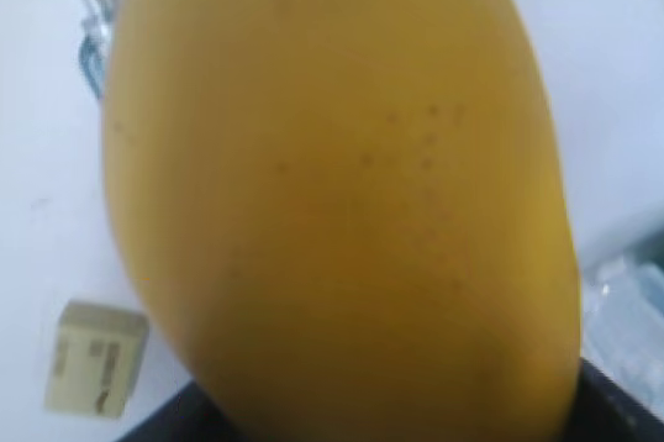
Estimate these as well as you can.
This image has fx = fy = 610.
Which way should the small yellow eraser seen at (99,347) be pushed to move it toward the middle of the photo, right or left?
Right.
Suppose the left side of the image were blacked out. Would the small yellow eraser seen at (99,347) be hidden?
Yes.
